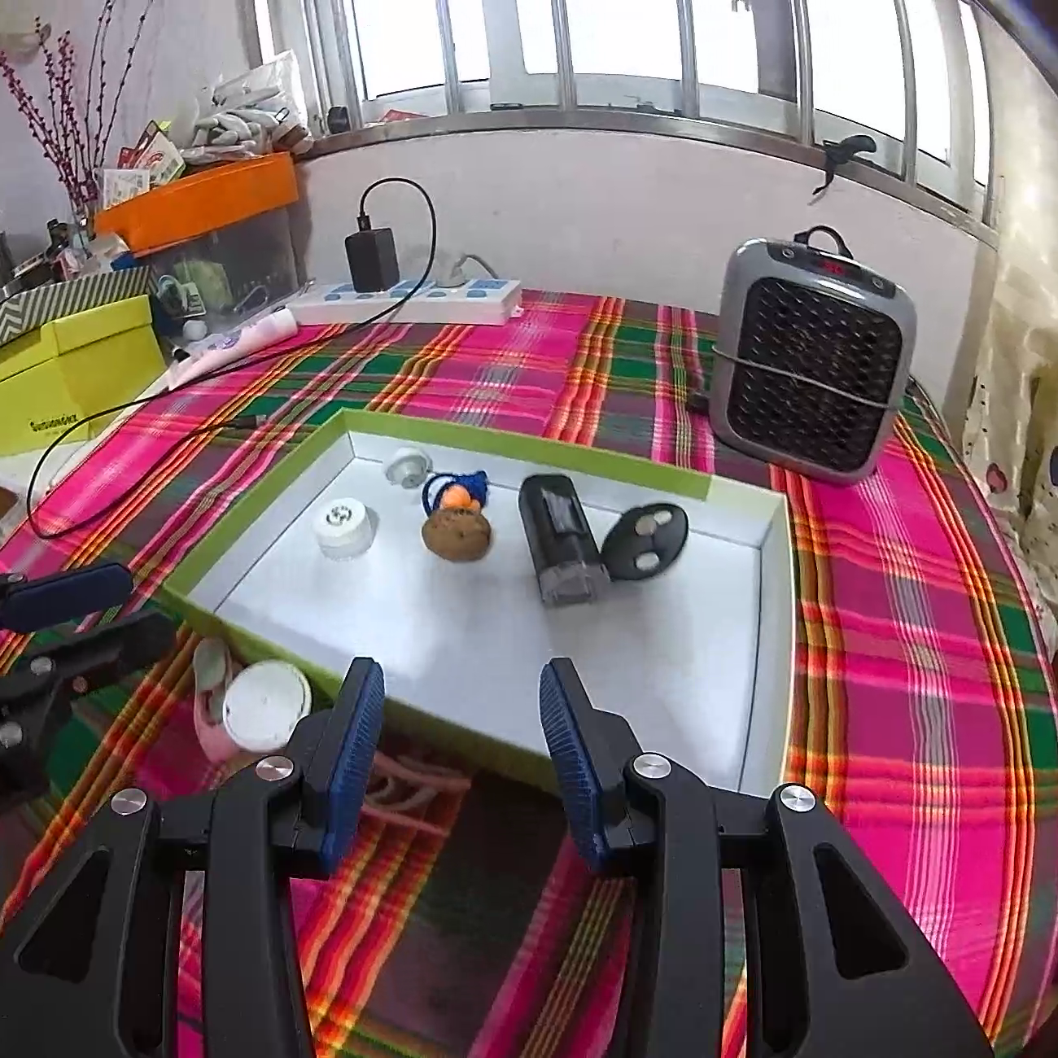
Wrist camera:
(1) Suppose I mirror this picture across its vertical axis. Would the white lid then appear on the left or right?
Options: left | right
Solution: right
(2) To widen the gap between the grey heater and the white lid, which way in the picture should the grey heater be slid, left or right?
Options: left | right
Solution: right
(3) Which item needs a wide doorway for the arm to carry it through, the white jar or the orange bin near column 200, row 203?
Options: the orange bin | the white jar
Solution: the orange bin
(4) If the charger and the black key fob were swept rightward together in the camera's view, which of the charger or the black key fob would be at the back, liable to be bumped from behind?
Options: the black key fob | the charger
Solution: the charger
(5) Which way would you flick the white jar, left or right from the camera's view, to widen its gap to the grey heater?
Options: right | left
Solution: left
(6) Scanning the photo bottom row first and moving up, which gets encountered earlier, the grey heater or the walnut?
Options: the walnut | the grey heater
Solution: the walnut
